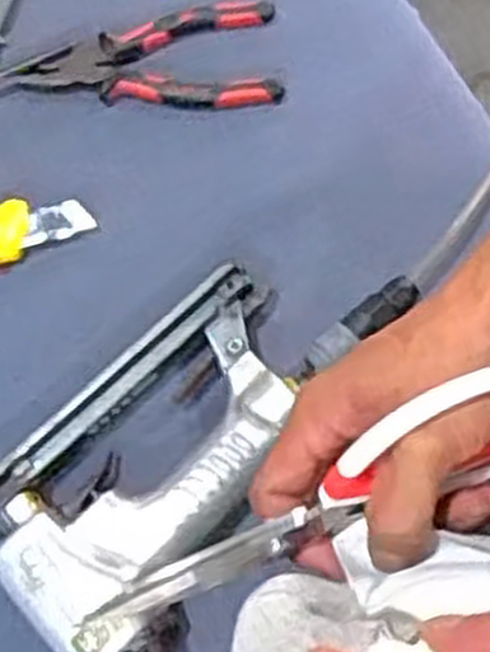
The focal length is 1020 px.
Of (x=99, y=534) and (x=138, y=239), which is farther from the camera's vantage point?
(x=138, y=239)

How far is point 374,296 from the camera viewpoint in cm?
55.1

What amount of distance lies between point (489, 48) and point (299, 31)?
3.143 feet

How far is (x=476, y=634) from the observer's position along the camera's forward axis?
348mm

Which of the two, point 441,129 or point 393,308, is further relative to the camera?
point 441,129

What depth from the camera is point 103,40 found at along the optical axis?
0.609m

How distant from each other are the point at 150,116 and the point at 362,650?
350 mm

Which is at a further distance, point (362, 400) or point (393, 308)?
point (393, 308)

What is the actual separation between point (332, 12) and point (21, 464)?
322mm

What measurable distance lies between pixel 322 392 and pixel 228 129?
249 millimetres

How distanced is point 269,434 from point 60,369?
0.126 metres

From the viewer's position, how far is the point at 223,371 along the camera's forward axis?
1.830 ft

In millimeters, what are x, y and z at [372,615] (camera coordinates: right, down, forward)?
(46, 102, 373)

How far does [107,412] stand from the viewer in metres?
0.557

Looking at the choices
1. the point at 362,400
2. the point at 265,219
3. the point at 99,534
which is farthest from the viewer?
the point at 265,219

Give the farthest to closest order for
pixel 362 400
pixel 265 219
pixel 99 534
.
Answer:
pixel 265 219 → pixel 99 534 → pixel 362 400

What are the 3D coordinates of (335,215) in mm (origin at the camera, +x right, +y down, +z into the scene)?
(52, -64, 589)

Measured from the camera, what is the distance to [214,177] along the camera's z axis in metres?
0.593

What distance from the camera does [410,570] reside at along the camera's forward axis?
0.380 m

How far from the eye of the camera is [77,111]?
1.988ft

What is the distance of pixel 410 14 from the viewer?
2.043 feet

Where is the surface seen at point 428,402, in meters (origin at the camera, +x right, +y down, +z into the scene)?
(0.065, 0.027, 0.363)

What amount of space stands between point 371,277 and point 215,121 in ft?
0.430
